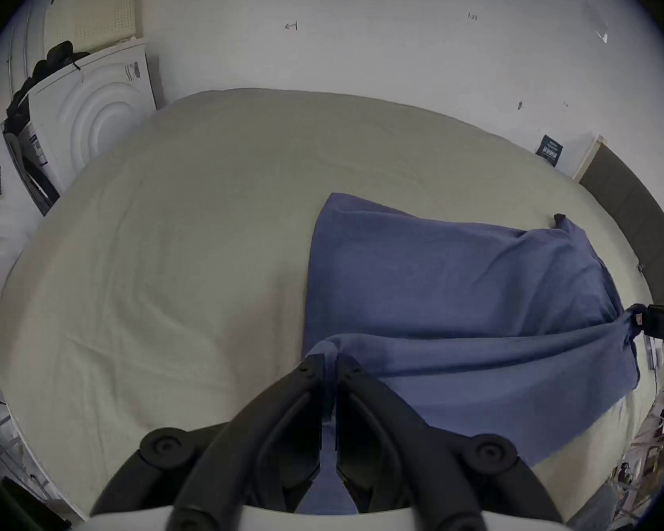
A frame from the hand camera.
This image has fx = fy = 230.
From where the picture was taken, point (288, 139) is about 35.1 cm away.
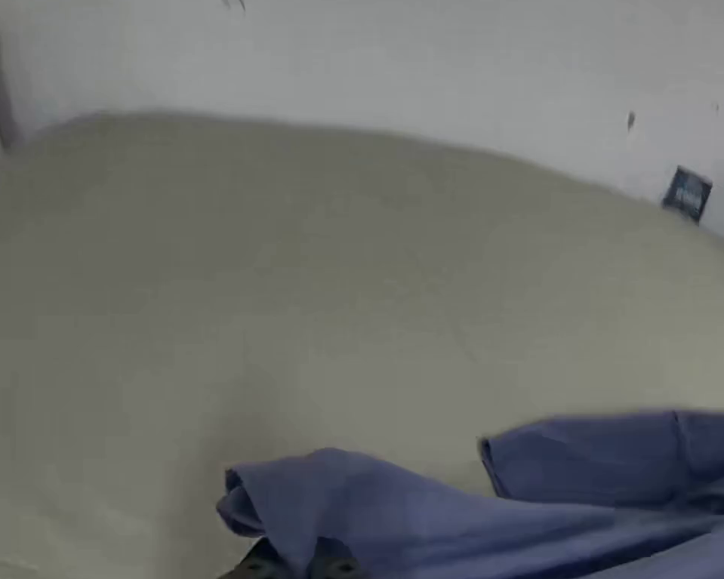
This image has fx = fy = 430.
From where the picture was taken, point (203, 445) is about 28.4 cm away.
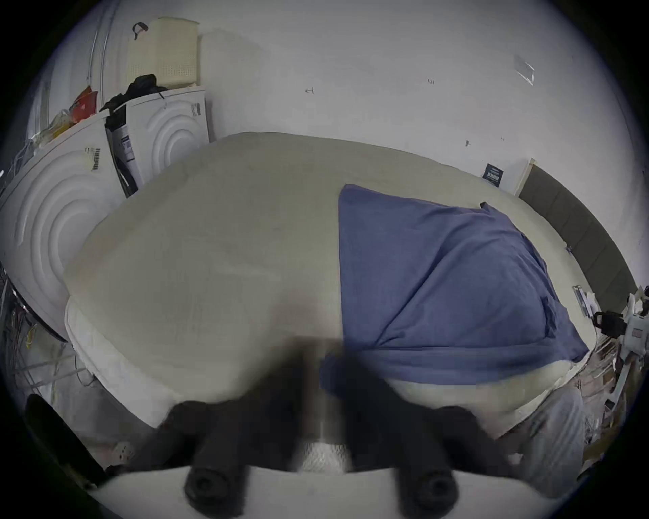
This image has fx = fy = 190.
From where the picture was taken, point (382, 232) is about 31.2 cm away.
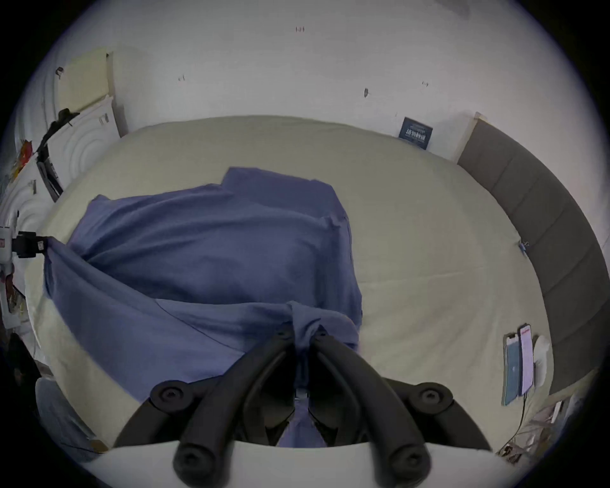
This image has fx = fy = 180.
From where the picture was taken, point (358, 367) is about 6.0 cm away.
